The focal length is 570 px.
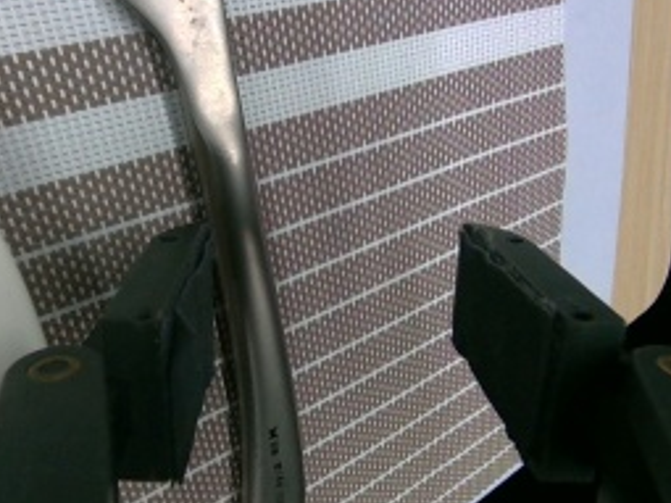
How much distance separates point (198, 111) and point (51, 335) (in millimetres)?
52

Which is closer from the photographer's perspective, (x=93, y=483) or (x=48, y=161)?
(x=93, y=483)

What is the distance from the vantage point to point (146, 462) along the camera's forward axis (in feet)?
0.23

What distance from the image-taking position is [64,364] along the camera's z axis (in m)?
0.06

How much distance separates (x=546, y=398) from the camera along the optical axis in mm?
78

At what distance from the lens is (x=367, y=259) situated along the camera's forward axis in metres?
0.15

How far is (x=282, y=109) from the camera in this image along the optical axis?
12.4cm

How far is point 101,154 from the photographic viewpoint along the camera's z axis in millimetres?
103

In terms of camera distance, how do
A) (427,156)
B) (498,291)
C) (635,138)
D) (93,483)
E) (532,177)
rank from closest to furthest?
1. (93,483)
2. (498,291)
3. (427,156)
4. (532,177)
5. (635,138)

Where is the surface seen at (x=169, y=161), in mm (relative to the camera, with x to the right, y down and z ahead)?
(-33, -18, 112)

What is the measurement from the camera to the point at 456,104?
6.15 inches

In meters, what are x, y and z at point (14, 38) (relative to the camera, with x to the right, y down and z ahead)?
(-0.054, -0.036, 0.090)

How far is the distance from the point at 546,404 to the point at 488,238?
31mm

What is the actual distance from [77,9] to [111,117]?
1.9cm

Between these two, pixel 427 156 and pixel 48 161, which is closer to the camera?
pixel 48 161

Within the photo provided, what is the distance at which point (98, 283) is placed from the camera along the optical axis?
0.359 feet
